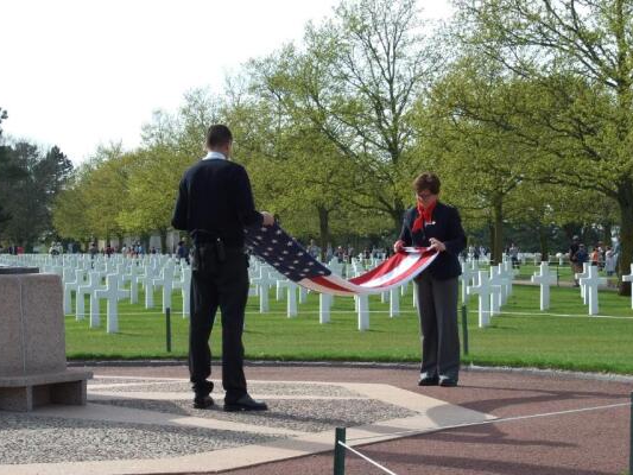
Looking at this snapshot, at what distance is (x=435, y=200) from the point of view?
1074 cm

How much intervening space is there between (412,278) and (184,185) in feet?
9.31

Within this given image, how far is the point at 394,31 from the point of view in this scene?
45.6m

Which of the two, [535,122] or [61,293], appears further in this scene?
[535,122]

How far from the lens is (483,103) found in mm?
32205

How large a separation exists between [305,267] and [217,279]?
187 cm

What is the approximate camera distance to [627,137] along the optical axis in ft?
90.4

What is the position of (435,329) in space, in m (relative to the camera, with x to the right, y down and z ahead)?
(1.13, 0.88, 10.79)

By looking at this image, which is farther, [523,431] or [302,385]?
[302,385]

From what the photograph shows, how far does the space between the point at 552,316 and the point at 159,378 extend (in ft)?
40.4

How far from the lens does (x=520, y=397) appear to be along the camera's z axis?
9999 millimetres

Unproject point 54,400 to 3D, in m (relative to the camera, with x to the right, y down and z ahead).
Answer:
(-2.11, 1.31, 9.09)

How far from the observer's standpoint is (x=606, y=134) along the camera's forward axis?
94.9ft

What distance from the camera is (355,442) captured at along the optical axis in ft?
24.5

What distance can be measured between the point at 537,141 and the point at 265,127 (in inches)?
827

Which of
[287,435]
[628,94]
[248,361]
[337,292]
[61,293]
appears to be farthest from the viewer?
[628,94]

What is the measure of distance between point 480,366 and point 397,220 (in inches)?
1265

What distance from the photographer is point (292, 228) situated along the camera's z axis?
2464 inches

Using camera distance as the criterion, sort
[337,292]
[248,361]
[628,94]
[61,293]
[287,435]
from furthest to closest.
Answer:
[628,94] → [248,361] → [337,292] → [61,293] → [287,435]

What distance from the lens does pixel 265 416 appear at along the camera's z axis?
8.48 m

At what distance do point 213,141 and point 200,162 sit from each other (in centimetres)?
24

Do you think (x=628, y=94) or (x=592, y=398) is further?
(x=628, y=94)

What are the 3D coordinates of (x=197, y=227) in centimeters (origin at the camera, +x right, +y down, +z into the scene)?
(-91, -8, 862)
